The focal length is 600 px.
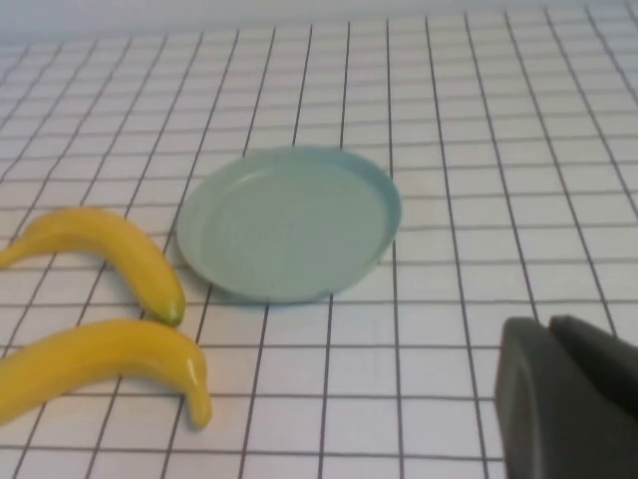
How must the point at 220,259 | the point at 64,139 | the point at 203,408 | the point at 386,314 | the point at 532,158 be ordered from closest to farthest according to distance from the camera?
the point at 203,408, the point at 386,314, the point at 220,259, the point at 532,158, the point at 64,139

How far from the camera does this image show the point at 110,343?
0.40 m

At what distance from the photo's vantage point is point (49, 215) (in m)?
0.50

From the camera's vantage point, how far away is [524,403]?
0.10m

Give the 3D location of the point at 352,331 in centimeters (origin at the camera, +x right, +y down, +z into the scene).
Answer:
(2.4, 5.5, 41.8)

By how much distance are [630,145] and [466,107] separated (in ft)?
0.49

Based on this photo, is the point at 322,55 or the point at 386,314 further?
the point at 322,55

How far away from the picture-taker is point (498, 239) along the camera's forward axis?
462 mm

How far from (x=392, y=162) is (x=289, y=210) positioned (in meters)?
0.11

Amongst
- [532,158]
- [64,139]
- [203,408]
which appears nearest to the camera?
[203,408]

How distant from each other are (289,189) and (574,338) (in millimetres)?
433

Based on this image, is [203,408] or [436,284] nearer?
[203,408]

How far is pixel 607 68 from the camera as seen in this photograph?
0.61 m

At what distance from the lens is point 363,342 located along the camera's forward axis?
16.19 inches

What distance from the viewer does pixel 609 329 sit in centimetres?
39.6

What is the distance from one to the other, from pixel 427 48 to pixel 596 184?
0.27m

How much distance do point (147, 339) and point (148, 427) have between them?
2.18 inches

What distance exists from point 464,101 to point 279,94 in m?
0.19

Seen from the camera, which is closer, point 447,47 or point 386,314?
point 386,314

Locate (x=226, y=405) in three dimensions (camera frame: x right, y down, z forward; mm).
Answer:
(-58, 99, 391)

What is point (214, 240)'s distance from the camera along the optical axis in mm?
491

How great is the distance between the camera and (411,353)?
1.315ft

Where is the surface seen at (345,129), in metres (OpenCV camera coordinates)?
(0.027, -0.119, 0.585)
